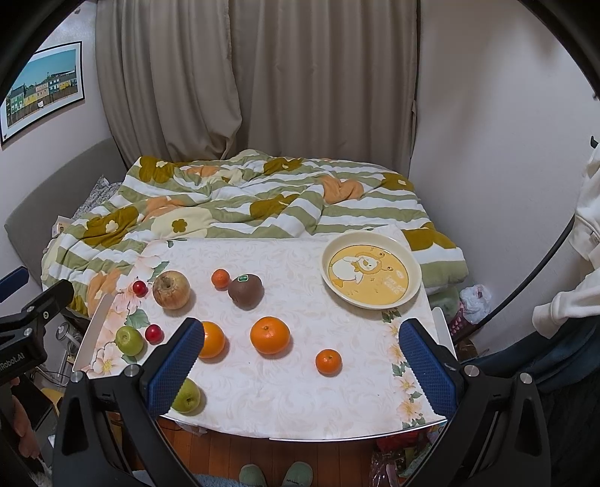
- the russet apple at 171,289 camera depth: 13.8 inches
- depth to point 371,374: 11.8 inches
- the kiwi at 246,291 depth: 14.8 inches
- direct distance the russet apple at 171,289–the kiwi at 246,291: 5.3 inches
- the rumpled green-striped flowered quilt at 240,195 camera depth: 38.7 inches
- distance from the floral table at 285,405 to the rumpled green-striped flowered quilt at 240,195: 35.2 inches
